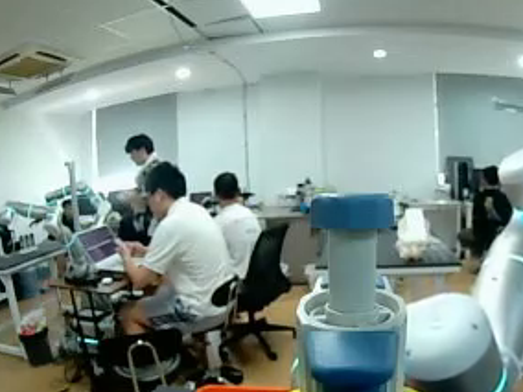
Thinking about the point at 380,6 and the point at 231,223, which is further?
the point at 380,6

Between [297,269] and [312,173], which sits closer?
[297,269]

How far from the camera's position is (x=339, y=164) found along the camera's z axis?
5.165 m

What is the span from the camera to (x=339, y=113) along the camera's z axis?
16.847ft

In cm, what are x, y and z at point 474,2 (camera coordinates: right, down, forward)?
(168.4, -174.0, 270.2)

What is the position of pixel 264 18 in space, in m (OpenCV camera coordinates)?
(-0.045, -1.651, 3.408)

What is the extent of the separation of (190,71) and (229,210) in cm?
268.2

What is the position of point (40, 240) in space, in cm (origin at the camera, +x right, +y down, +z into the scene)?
(-229.1, 35.5, 351.6)

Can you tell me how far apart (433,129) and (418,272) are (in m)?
3.830

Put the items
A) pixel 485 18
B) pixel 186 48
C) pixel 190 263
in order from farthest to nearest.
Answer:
pixel 186 48 > pixel 485 18 > pixel 190 263

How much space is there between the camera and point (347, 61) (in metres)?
4.548

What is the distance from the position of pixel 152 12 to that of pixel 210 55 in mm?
1198

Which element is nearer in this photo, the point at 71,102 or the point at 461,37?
the point at 461,37

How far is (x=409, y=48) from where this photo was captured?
390.7 centimetres

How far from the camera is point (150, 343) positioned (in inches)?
48.52

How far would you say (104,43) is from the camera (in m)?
3.504

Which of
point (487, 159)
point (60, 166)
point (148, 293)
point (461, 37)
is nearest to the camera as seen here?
point (148, 293)

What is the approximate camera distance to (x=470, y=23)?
3.183 m

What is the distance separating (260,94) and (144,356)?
4.512 meters

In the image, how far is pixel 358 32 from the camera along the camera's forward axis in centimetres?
353.4

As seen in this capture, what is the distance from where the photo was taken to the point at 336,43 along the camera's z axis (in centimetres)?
387.3

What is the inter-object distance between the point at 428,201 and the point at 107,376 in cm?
421.8

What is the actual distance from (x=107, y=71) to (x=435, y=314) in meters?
4.508
